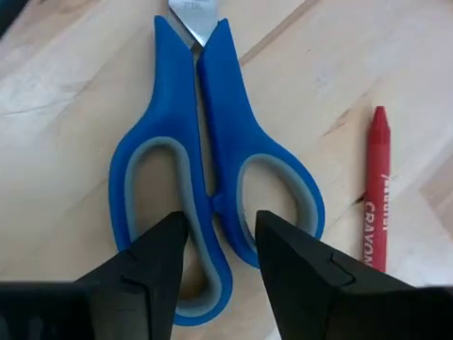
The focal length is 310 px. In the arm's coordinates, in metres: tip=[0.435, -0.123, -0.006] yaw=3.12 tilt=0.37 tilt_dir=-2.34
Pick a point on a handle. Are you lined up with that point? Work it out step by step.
Handle: pixel (214, 202)
Going straight down, the gripper lands at: (220, 226)
Offset right in the picture ~ -0.005 m
Offset up in the picture ~ 0.010 m
Picture right, in the arm's axes = (cos(yaw), sin(yaw)) = (cos(3.12), sin(3.12)) = (-1.000, 0.022)
Picture up, in the arm's axes = (-sin(yaw), cos(yaw)) = (-0.022, -1.000)
Move = offset right * picture right + offset up * picture up = -0.005 * (-1.000, 0.022) + 0.010 * (-0.022, -1.000) = (0.005, -0.010) m
New position = tip + move = (0.435, -0.123) + (0.005, -0.010) = (0.440, -0.133) m
Distance to move = sqrt(0.005**2 + (-0.010)**2) = 0.011 m
Lined up (within 0.02 m)? 0.011 < 0.02, so yes
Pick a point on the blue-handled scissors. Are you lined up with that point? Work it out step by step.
Blue-handled scissors: pixel (234, 132)
Going straight down, the gripper lands at: (220, 226)
Offset right in the picture ~ 0.001 m
Offset up in the picture ~ 0.033 m
Picture right, in the arm's axes = (cos(yaw), sin(yaw)) = (cos(3.12), sin(3.12)) = (-1.000, 0.022)
Picture up, in the arm's axes = (-sin(yaw), cos(yaw)) = (-0.022, -1.000)
Move = offset right * picture right + offset up * picture up = 0.001 * (-1.000, 0.022) + 0.033 * (-0.022, -1.000) = (-0.002, -0.033) m
New position = tip + move = (0.435, -0.123) + (-0.002, -0.033) = (0.433, -0.156) m
Distance to move = sqrt((-0.002)**2 + (-0.033)**2) = 0.033 m
Lined up (within 0.02 m)? 0.033 >= 0.02, so no
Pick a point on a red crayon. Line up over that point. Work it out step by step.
Red crayon: pixel (377, 190)
Going straight down, the gripper lands at: (220, 226)
Offset right in the picture ~ 0.058 m
Offset up in the picture ~ 0.012 m
Picture right, in the arm's axes = (cos(yaw), sin(yaw)) = (cos(3.12), sin(3.12)) = (-1.000, 0.022)
Picture up, in the arm's axes = (-sin(yaw), cos(yaw)) = (-0.022, -1.000)
Move = offset right * picture right + offset up * picture up = 0.058 * (-1.000, 0.022) + 0.012 * (-0.022, -1.000) = (-0.058, -0.011) m
New position = tip + move = (0.435, -0.123) + (-0.058, -0.011) = (0.377, -0.134) m
Distance to move = sqrt((-0.058)**2 + (-0.011)**2) = 0.059 m
Lined up already (within 0.02 m)? 0.059 >= 0.02, so no
